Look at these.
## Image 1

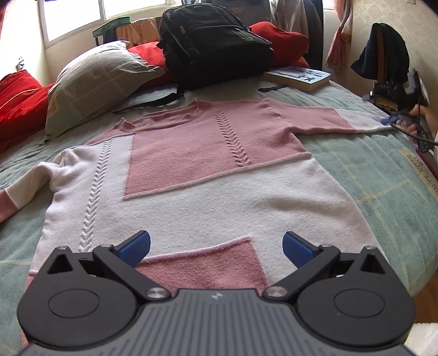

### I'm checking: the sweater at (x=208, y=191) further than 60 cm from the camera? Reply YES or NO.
NO

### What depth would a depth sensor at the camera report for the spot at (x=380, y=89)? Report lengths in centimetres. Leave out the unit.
31.0

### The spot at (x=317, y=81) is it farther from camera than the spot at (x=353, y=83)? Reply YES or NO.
NO

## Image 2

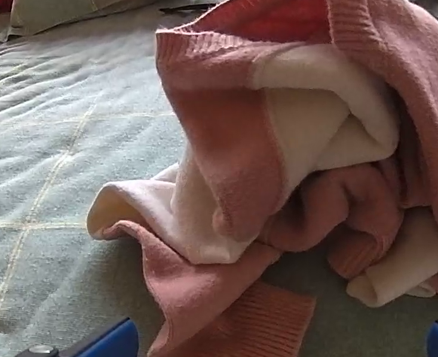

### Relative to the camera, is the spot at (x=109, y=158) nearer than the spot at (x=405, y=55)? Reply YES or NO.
NO

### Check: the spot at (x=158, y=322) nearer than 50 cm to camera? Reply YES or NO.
YES

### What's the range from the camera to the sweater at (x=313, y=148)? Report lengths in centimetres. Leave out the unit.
22.5

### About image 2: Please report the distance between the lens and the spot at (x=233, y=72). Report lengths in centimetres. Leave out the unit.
23.2

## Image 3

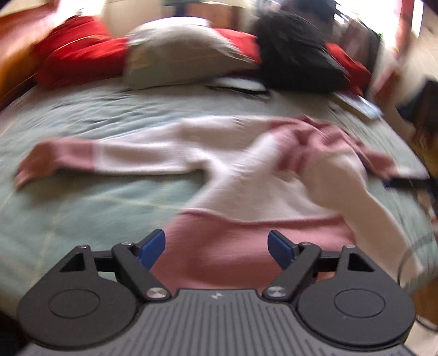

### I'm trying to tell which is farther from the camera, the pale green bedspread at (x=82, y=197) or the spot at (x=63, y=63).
spot at (x=63, y=63)

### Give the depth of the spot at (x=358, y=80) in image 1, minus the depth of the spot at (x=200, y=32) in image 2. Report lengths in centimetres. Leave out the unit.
106.3

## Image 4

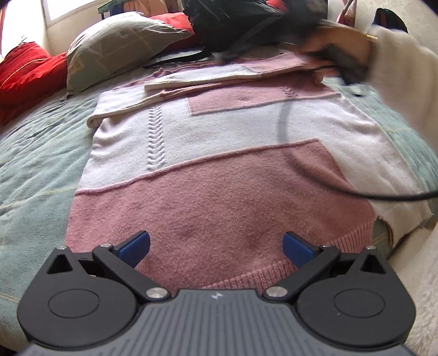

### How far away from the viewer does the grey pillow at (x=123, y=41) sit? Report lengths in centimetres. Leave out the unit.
48.6

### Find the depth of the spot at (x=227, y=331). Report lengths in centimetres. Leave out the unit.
4.3

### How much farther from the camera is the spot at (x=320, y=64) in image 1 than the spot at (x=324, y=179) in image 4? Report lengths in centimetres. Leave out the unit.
140.9

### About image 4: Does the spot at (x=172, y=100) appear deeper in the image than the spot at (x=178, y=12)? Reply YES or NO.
NO

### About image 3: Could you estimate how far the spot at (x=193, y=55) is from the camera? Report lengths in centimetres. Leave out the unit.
57.4

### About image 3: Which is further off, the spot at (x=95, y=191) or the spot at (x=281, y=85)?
spot at (x=281, y=85)

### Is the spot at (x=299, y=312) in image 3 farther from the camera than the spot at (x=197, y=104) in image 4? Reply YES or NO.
NO

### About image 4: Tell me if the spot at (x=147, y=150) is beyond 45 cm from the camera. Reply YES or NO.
NO

